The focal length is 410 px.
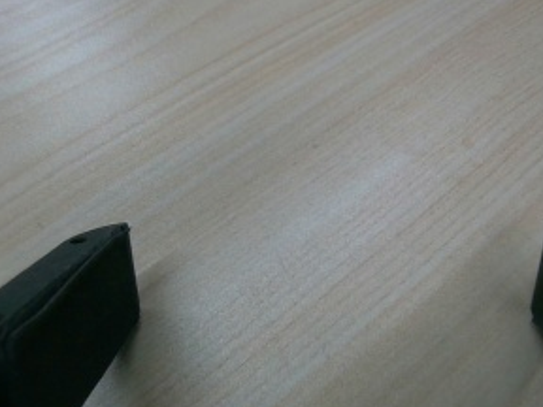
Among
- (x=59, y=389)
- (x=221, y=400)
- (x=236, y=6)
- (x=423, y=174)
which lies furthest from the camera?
(x=236, y=6)

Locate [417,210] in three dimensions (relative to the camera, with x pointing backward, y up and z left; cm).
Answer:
(-11.0, -0.2, -4.0)

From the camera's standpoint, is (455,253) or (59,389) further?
(455,253)

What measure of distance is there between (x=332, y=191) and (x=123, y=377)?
2.72 inches

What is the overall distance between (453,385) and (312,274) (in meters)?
0.041

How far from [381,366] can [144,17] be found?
0.444ft

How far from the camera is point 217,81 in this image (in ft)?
0.433

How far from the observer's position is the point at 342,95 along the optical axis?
5.04 inches

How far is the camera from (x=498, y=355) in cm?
9.2

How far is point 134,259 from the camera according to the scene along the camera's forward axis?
10.6cm

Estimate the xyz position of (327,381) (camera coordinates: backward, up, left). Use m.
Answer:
(-0.092, -0.041, -0.013)

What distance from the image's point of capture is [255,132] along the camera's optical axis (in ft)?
0.403

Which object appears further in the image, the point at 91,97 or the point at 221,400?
the point at 91,97

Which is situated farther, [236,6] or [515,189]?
[236,6]

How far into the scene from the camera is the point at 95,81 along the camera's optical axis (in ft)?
0.439

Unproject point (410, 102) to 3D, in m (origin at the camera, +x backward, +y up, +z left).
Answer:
(-0.126, 0.032, -0.044)

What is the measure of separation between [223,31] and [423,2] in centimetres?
7.4

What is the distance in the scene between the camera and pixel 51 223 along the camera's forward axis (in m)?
0.113

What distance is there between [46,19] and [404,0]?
12.7 cm

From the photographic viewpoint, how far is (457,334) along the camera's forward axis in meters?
0.095

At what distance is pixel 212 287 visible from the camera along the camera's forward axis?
10.3 cm

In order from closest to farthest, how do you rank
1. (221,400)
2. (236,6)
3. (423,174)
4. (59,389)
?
1. (59,389)
2. (221,400)
3. (423,174)
4. (236,6)
